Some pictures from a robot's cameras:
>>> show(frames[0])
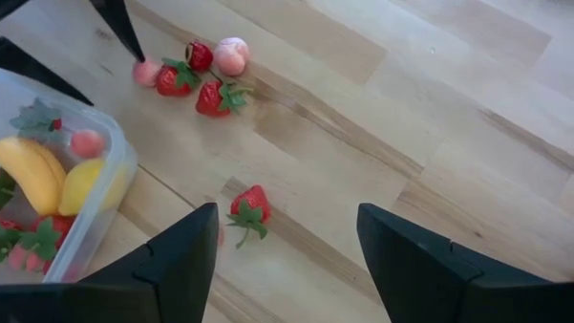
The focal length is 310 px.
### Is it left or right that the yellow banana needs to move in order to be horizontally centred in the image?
right

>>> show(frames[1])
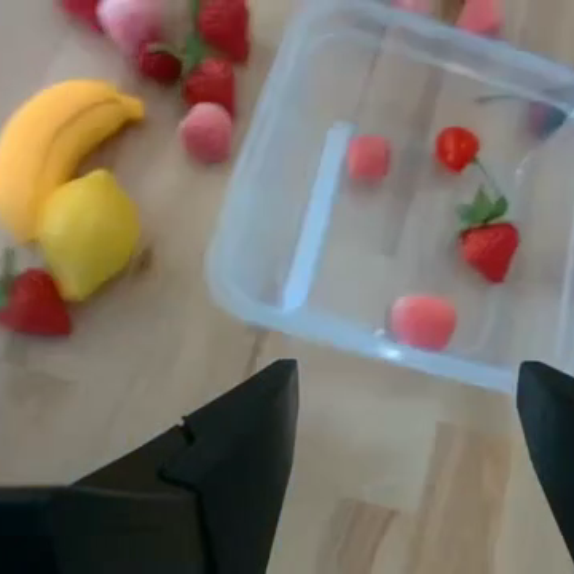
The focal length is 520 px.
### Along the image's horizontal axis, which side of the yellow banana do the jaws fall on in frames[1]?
right

